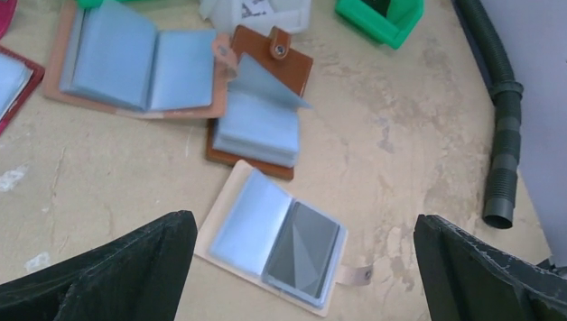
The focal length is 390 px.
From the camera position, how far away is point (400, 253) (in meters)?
0.494

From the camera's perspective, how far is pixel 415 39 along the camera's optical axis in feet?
2.234

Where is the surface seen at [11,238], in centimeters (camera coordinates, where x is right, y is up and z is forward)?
(-20.1, -5.8, 30.9)

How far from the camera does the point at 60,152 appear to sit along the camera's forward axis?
34.3 centimetres

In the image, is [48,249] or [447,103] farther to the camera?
[447,103]

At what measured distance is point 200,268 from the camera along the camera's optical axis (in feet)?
1.206

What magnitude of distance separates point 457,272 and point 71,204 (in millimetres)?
322

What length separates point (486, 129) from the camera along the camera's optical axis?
70.1cm

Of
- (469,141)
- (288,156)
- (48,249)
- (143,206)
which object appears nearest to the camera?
(48,249)

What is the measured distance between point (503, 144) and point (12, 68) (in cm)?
69.6

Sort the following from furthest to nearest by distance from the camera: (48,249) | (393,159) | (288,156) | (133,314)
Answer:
1. (393,159)
2. (288,156)
3. (48,249)
4. (133,314)

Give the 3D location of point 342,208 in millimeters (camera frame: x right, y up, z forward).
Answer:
(73, -59, 471)

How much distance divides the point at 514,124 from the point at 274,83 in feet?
1.694

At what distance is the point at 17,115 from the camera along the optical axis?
338mm

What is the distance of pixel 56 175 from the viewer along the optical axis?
33.7cm

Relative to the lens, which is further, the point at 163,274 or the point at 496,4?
the point at 496,4

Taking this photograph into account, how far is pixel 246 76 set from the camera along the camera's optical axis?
0.411 metres

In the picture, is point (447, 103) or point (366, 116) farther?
point (447, 103)

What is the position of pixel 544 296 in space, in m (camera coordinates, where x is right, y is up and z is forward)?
(0.048, -0.025, 0.066)

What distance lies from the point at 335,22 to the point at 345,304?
40.0 cm

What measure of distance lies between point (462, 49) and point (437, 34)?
0.079 meters

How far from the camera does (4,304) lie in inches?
2.68

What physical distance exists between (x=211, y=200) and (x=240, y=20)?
195 mm
